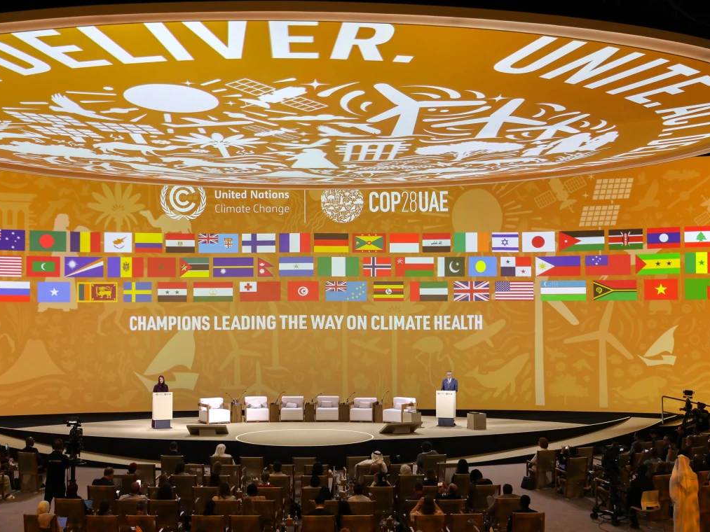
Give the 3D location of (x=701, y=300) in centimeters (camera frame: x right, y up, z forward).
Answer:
(788, -79, 1705)

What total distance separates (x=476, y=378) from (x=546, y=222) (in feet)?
13.2

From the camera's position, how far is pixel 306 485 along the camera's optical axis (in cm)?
1066

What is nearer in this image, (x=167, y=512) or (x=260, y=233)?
(x=167, y=512)

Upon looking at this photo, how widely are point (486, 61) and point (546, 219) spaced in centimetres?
1111

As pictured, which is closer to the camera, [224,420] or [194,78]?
[194,78]

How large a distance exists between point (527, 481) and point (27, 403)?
11.3 metres

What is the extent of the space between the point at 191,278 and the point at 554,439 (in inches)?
351

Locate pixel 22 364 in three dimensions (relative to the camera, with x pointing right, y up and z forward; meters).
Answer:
(-7.57, -2.24, 16.87)

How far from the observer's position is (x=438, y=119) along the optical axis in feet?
30.7

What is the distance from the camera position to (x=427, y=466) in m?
11.3

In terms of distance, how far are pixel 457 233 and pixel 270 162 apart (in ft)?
21.7

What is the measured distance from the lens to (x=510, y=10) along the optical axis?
19.1 ft

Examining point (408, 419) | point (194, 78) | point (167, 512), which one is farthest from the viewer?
point (408, 419)

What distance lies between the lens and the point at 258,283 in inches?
701

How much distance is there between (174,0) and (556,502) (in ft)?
30.4

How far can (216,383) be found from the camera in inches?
696

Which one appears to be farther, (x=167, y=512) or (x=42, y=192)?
(x=42, y=192)

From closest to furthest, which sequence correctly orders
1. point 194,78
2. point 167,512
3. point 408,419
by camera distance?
point 194,78 < point 167,512 < point 408,419

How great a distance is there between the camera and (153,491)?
9987 mm

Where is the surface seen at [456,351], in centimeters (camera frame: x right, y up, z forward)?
(242, -204, 1780)

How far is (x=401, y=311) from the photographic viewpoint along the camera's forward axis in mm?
17861

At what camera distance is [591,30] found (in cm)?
609
